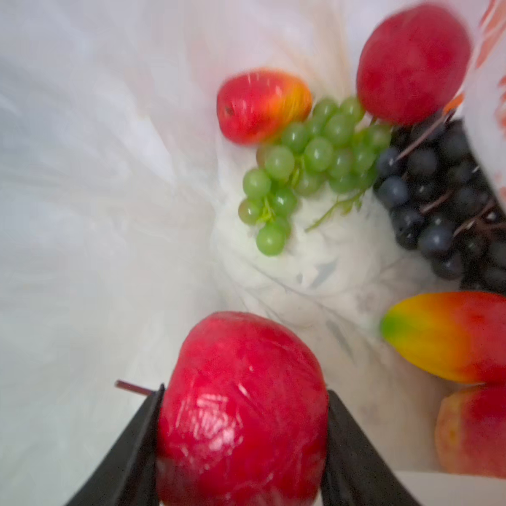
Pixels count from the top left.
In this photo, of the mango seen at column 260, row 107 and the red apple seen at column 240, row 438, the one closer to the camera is the red apple.
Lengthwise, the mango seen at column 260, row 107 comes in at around 6.6 cm.
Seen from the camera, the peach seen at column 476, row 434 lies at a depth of 13.6 cm.
